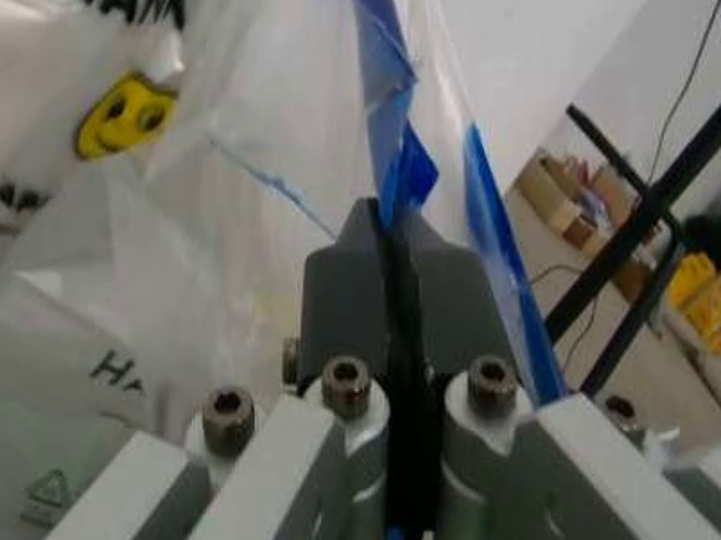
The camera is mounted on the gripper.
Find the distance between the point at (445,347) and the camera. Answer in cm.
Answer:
That's 9.8 centimetres.
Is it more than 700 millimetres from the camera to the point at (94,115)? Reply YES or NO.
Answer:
NO
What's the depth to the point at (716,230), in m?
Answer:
Maybe 4.334 metres.
